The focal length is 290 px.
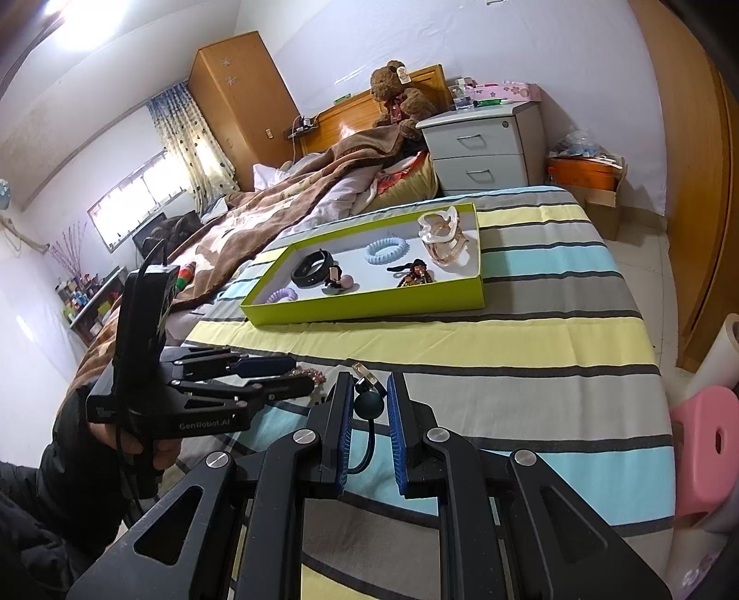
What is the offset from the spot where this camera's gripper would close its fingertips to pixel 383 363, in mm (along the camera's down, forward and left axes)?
(6, 93, -11)

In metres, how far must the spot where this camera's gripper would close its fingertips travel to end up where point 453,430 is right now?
0.071

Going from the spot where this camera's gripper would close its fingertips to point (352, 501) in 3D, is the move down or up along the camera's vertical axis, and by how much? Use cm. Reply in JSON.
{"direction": "down", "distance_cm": 8.1}

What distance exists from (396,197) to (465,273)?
2.728ft

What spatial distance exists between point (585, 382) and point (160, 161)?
3.269 m

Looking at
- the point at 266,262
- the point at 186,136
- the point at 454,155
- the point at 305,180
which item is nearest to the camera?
the point at 266,262

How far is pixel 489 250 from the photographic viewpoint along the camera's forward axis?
27.9 cm

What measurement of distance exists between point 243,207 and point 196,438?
1.732 metres

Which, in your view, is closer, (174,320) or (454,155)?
(174,320)

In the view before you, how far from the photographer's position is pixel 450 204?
40.2 cm

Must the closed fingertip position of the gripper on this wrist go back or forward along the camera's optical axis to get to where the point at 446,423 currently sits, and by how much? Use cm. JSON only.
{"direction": "forward", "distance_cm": 3.5}

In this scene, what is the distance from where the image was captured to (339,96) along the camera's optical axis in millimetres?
1617

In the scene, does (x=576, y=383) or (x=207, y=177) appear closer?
(x=576, y=383)

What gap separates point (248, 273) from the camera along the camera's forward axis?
51.3 centimetres

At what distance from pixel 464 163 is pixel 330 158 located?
716 mm

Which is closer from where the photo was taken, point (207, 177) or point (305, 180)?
point (305, 180)

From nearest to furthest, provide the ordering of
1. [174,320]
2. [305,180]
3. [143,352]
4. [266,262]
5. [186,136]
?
[143,352], [266,262], [174,320], [305,180], [186,136]

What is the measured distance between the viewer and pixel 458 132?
0.849 meters

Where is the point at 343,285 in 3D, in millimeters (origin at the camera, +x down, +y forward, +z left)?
(-27, 313, 26)

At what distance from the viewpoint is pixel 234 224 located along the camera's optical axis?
4.807 feet

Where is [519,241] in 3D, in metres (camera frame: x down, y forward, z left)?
(-0.074, 0.272, -0.165)

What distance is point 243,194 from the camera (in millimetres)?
1979

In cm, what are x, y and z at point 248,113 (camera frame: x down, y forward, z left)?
(-158.9, 175.1, 96.1)

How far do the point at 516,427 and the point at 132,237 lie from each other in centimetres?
306.3

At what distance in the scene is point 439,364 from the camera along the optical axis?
201 millimetres

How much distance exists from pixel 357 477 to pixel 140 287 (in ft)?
0.574

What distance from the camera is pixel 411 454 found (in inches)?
2.75
